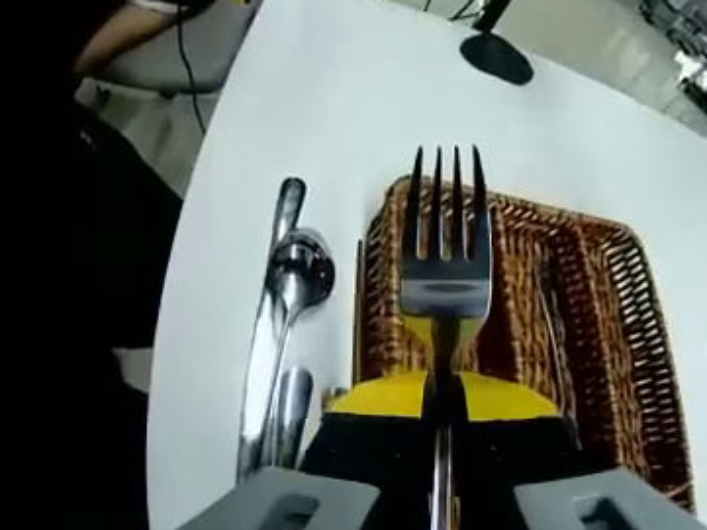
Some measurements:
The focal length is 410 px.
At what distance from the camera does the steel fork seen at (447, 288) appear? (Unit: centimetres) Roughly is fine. Roughly 12cm.
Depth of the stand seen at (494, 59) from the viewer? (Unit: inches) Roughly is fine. About 17in.
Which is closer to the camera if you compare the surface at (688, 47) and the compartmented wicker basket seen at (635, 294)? Going with the compartmented wicker basket seen at (635, 294).
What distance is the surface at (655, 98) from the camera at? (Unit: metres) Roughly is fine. 2.44m or so.
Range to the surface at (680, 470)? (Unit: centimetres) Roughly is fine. 23cm, roughly.
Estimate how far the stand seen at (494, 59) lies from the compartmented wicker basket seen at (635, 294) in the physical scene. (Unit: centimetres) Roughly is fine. It's about 33cm.
